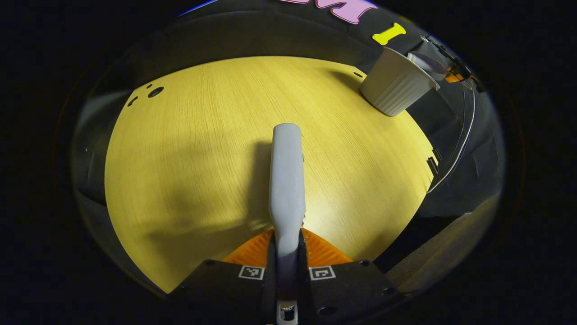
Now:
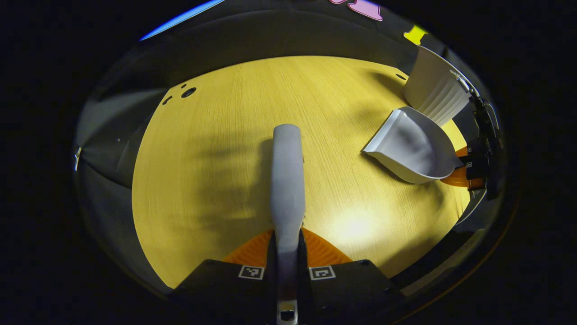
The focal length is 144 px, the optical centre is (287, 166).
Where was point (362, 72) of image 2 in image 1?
[323, 71]
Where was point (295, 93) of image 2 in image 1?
[267, 91]
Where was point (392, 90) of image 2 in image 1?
[351, 87]
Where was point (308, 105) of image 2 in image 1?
[280, 102]
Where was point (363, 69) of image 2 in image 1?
[324, 68]
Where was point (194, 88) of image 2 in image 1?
[162, 87]
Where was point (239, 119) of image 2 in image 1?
[215, 116]
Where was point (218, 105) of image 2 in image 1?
[190, 103]
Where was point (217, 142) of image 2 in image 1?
[196, 140]
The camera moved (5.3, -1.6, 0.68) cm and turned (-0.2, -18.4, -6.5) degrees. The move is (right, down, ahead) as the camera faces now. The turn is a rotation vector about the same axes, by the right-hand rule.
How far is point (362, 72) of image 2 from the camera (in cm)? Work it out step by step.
Match in image 1: (323, 71)
Lens distortion: too large to triangulate
Depth by eye ~ 34.6 cm
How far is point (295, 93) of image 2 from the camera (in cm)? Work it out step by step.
Match in image 1: (267, 91)
Lens distortion: too large to triangulate
Depth by eye ~ 29.1 cm
